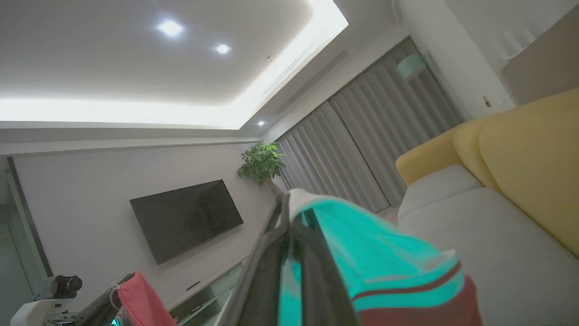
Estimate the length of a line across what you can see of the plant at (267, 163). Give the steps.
True size ~ 73.7 cm
Opposite edges: (241, 156), (282, 168)
Apparent size = sqrt((282 - 241)**2 + (168 - 156)**2) = 43 px
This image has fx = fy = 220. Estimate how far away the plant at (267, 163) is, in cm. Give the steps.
Distance = focal length * true size / apparent size = 220 * 73.7 / 43 = 377.1 cm
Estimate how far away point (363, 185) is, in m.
3.796
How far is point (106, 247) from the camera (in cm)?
199.3
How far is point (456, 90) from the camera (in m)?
2.485
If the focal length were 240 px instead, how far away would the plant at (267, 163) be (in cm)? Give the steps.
Distance = focal length * true size / apparent size = 240 * 73.7 / 43 = 411.3 cm
